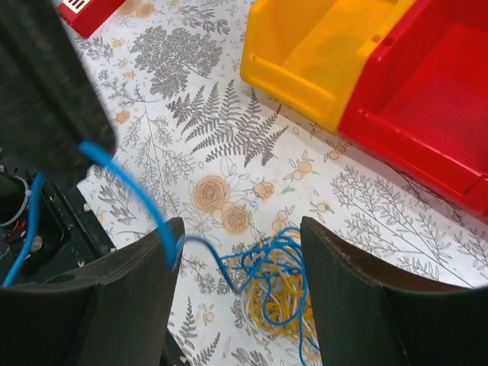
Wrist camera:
Q1. Operator check: the yellow bin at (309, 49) left or right of TCP?
A1. right

Q2. How far ahead of the fingertips, along the approach axis, is the yellow bin?
A2. roughly 24.5 centimetres

